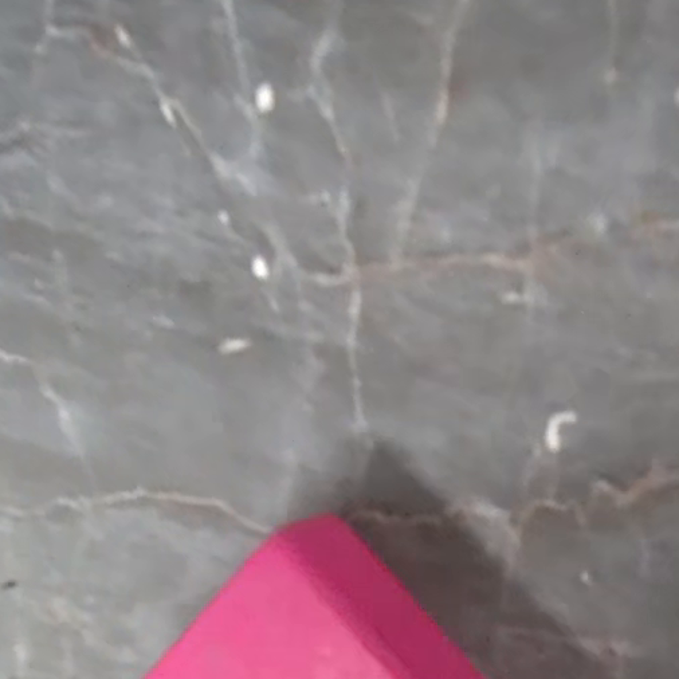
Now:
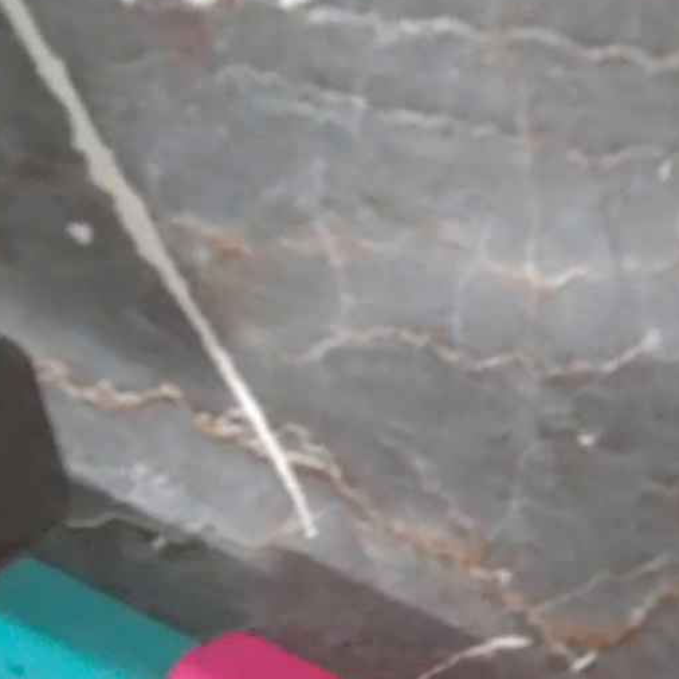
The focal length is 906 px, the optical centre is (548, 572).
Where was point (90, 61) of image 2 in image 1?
out of view
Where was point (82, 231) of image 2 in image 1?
out of view
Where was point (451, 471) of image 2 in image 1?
out of view
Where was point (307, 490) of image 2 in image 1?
out of view
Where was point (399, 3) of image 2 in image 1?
out of view
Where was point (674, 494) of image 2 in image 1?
out of view
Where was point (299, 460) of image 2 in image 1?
out of view
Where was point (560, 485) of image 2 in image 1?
out of view
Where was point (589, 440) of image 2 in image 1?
out of view
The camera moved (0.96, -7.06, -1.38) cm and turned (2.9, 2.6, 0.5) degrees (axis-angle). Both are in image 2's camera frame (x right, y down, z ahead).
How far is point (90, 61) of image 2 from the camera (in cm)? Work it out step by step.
In image 1: out of view, so can't triangulate
Depth ~ 9.1 cm
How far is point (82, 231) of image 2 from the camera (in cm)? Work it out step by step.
In image 1: out of view, so can't triangulate
Depth ~ 9.3 cm
